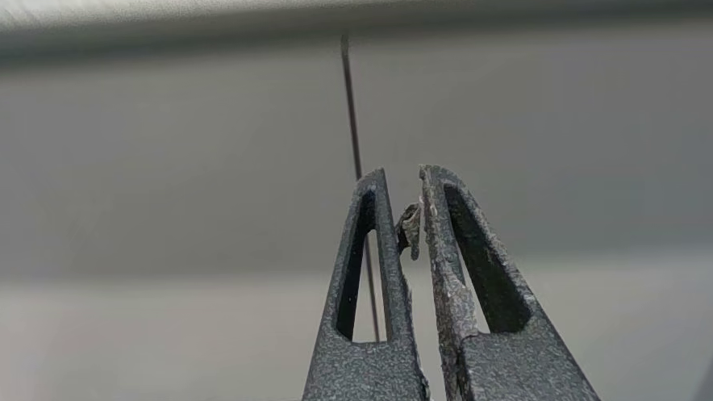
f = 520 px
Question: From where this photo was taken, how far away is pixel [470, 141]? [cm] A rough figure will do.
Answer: around 26 cm

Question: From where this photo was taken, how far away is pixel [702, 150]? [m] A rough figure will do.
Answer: around 0.26 m

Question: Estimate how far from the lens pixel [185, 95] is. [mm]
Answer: around 233 mm

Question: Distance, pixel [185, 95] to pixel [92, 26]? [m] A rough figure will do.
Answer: around 0.04 m

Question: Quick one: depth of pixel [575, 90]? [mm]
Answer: around 238 mm

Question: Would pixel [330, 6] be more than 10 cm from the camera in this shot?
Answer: yep

